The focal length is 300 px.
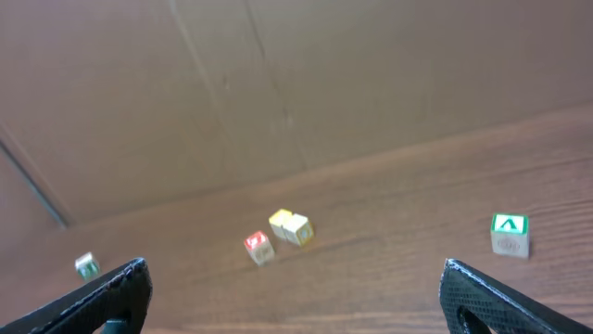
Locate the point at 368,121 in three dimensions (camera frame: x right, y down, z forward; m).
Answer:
(0.147, -0.089, 0.597)

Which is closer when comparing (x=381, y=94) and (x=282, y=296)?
(x=282, y=296)

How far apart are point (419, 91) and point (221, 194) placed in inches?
19.07

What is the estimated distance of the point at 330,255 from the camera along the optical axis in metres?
0.40

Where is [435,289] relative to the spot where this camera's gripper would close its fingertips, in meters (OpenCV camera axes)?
(0.144, 0.091, 0.207)

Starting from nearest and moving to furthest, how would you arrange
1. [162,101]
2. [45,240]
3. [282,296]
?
[282,296] → [162,101] → [45,240]

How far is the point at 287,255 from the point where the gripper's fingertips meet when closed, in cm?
35.2

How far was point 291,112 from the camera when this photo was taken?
0.62 metres

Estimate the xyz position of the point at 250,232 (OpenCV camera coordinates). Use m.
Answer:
(-0.076, 0.116, 0.526)

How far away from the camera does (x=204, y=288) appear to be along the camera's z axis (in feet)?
1.42

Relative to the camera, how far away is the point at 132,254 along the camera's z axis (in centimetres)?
60.3

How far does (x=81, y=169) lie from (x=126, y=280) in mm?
938

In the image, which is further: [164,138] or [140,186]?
[140,186]

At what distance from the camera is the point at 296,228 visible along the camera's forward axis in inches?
17.09

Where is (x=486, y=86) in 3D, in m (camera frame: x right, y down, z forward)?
(0.339, -0.139, 0.524)

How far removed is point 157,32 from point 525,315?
0.70 m

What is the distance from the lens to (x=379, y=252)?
376mm

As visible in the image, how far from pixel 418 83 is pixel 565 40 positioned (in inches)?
8.70

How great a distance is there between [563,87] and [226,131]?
63.1 cm

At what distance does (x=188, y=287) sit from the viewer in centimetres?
44.7

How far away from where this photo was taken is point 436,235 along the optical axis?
0.37m

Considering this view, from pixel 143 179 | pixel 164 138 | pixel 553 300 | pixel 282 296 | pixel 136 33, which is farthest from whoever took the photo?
pixel 143 179

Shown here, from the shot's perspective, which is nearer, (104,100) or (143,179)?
(104,100)

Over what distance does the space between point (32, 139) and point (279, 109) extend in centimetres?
72.6

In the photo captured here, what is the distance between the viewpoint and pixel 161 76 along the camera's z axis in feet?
2.13

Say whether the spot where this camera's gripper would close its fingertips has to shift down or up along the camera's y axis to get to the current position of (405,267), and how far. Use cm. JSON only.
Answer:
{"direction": "down", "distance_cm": 8.1}

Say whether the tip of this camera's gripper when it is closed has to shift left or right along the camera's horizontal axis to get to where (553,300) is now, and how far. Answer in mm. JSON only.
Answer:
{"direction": "right", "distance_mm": 223}
